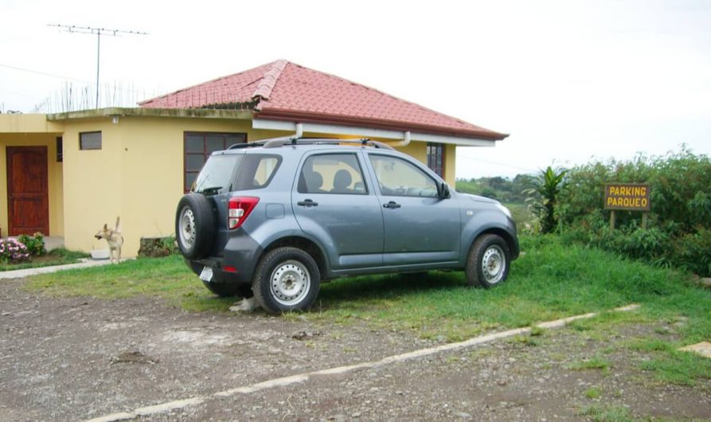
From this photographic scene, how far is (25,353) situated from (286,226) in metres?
2.69

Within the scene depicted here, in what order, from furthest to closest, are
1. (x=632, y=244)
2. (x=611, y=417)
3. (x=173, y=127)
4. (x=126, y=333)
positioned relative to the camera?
(x=173, y=127) → (x=632, y=244) → (x=126, y=333) → (x=611, y=417)

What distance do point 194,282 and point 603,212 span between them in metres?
6.34

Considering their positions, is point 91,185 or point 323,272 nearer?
point 323,272

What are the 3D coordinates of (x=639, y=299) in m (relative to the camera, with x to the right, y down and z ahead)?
(3.41, 1.07, 8.02)

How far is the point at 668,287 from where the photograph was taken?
8.44m

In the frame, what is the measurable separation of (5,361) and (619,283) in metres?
6.85

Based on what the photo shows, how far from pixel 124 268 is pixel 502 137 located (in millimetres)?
10979

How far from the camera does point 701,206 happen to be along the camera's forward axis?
941 centimetres

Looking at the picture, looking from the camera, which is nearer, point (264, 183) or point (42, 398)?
point (42, 398)

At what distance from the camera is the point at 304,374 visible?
5.10 meters

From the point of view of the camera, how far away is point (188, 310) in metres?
7.55

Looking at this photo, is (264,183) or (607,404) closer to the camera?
(607,404)

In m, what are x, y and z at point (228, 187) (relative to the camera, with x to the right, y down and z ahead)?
(-1.35, -0.25, 7.12)

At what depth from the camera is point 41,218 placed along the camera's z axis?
15.4 metres

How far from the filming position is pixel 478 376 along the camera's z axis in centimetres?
505

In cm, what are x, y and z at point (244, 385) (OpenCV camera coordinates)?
(-81, 128, 487)

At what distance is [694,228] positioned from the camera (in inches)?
377

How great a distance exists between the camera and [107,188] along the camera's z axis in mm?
12461

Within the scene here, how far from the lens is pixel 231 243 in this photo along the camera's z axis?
6.92m

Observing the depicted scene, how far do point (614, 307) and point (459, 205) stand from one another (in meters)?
2.18

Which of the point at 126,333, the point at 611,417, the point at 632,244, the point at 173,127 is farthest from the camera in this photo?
the point at 173,127

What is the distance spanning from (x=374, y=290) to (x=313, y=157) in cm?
213
